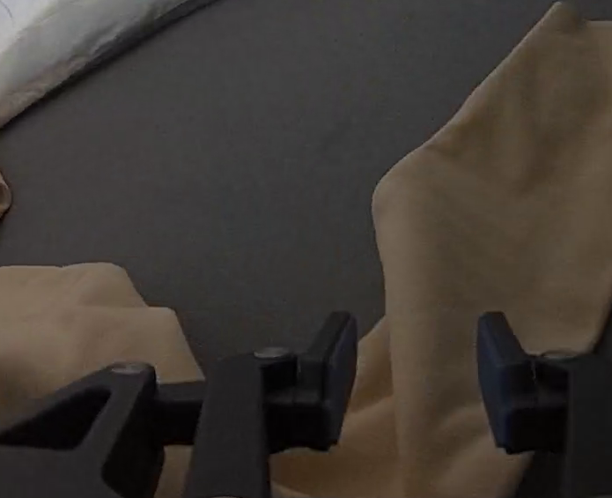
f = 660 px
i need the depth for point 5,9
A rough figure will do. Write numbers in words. forty-one centimetres
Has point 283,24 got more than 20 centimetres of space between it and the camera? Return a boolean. true
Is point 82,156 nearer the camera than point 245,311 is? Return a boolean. false
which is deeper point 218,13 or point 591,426 point 218,13
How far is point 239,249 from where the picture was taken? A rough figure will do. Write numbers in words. thirty centimetres
